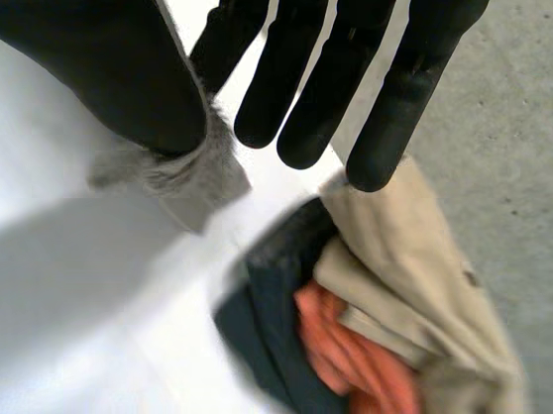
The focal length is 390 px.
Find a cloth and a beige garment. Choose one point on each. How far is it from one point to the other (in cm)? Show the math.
Cloth: pixel (351, 364), depth ~ 29.9 cm
Beige garment: pixel (395, 263), depth ~ 25.2 cm
Offset in the image plane ~ 9.0 cm
Depth offset = 29.9 - 25.2 = 4.7 cm
Total distance = sqrt(offset in the image plane**2 + depth offset**2) = sqrt(9.0**2 + 4.7**2) = 10.2 cm
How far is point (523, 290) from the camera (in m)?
0.663
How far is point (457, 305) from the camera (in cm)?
25.4
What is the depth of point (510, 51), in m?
0.567
